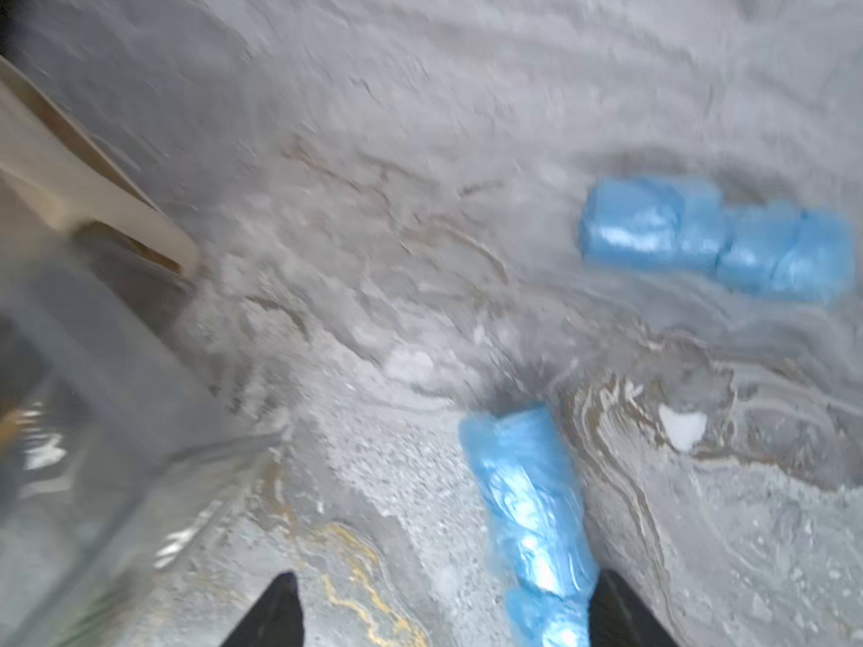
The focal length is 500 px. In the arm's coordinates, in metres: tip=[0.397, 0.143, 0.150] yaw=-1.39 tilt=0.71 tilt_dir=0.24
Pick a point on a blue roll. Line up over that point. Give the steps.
Blue roll: at (537, 544)
Going straight down, the gripper lands at: (467, 513)
Gap right in the picture ~ 0.028 m
Gap up in the picture ~ -0.007 m
Picture right, in the arm's axes = (cos(yaw), sin(yaw)) = (cos(-1.39), sin(-1.39)) = (0.180, -0.984)
Picture up, in the arm's axes = (-sin(yaw), cos(yaw)) = (0.984, 0.180)
Move = gap right * picture right + gap up * picture up = 0.028 * (0.180, -0.984) + (-0.007) * (0.984, 0.180) = (-0.002, -0.029) m
Target = tip + move = (0.397, 0.143) + (-0.002, -0.029) = (0.395, 0.114) m
Distance to move = sqrt((-0.002)**2 + (-0.029)**2) = 0.029 m
Already lined up (within 0.02 m)? 0.029 >= 0.02, so no
